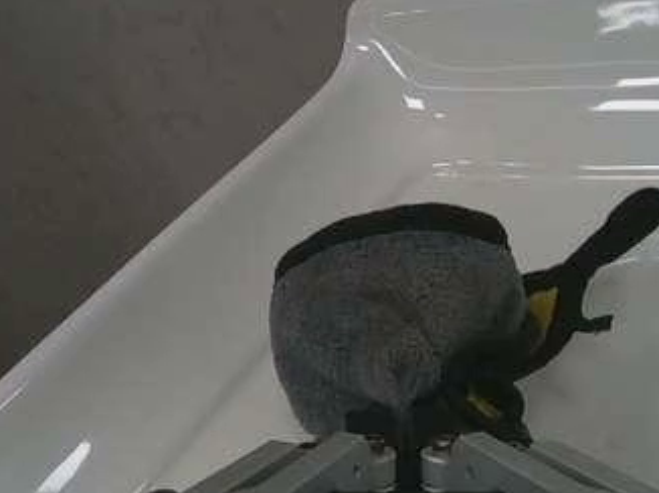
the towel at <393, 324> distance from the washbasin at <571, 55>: 19.4 cm
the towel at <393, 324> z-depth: 20.4 cm
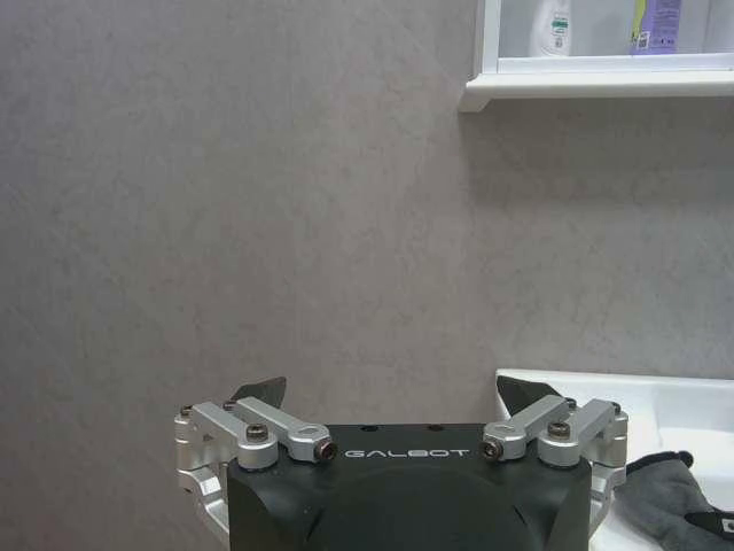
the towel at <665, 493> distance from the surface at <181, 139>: 72.2 cm
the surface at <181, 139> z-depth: 65.6 cm
